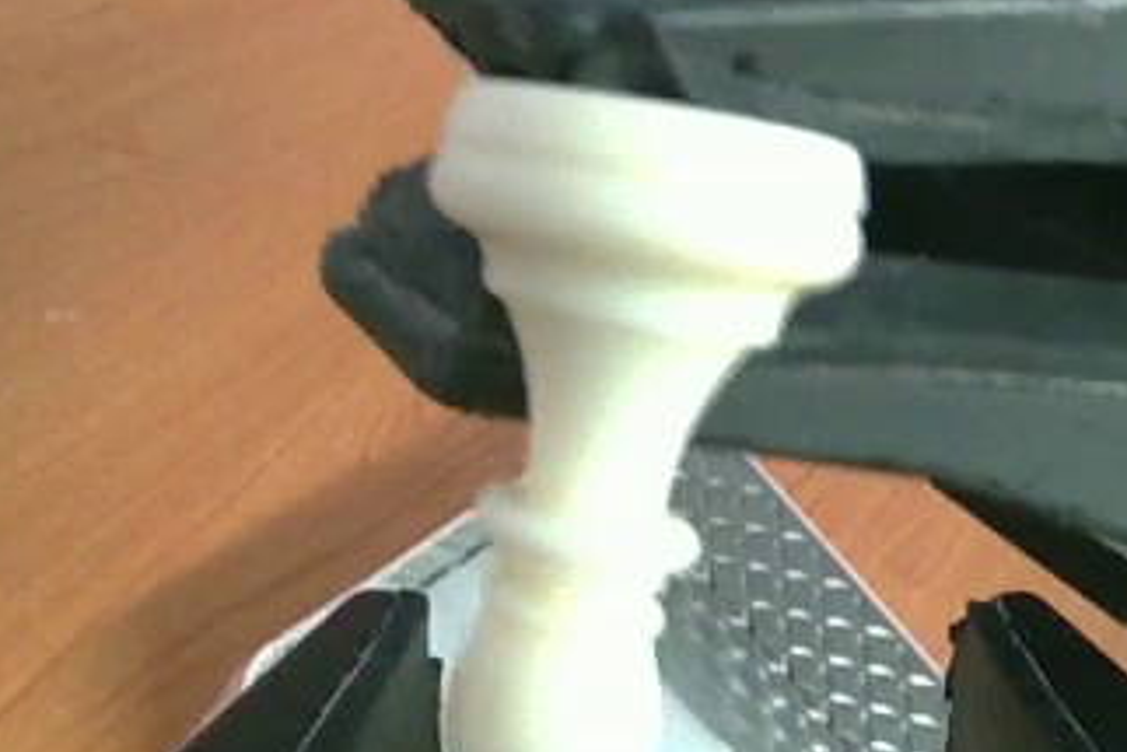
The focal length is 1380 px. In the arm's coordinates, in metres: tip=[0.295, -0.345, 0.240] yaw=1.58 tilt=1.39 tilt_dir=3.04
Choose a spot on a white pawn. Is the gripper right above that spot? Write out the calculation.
White pawn: at (656, 232)
Spot straight below the gripper: (697, 686)
Gap right in the picture ~ -0.027 m
Gap up in the picture ~ -0.010 m (as if seen from straight overhead; perspective puts the point's pixel above the landing spot)
Picture right, in the arm's axes = (cos(yaw), sin(yaw)) = (cos(1.58), sin(1.58)) = (-0.009, 1.000)
Picture up, in the arm's axes = (-sin(yaw), cos(yaw)) = (-1.000, -0.009)
Move = gap right * picture right + gap up * picture up = -0.027 * (-0.009, 1.000) + (-0.010) * (-1.000, -0.009) = (0.010, -0.027) m
Target = tip + move = (0.295, -0.345) + (0.010, -0.027) = (0.305, -0.372) m
Distance to move = sqrt(0.010**2 + (-0.027)**2) = 0.029 m
Lined up (within 0.02 m)? 0.029 >= 0.02, so no
